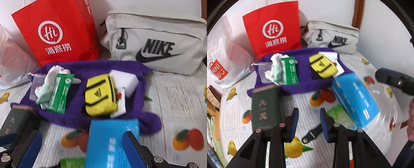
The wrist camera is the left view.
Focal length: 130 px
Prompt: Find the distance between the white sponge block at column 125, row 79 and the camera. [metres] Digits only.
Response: 0.301

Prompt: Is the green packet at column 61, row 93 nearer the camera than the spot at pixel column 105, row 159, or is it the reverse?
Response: spot at pixel column 105, row 159

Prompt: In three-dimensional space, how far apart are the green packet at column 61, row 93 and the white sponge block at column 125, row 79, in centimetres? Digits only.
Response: 17.9

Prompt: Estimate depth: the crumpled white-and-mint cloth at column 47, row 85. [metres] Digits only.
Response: 0.344

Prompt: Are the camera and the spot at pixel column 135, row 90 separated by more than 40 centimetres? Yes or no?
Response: No

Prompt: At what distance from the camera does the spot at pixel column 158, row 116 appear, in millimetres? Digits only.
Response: 259

